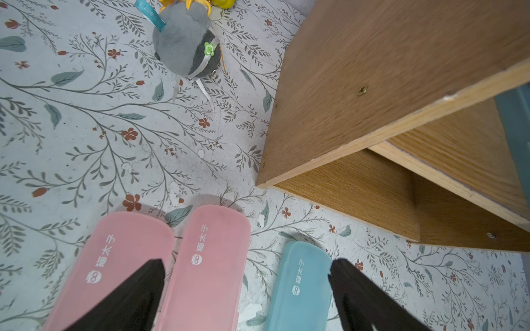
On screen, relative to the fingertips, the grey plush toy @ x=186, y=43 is higher.
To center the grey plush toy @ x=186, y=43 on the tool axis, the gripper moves 7.3 centimetres left and 10.7 centimetres up.
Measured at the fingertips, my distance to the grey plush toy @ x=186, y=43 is 22.1 centimetres.
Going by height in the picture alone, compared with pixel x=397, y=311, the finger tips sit higher.
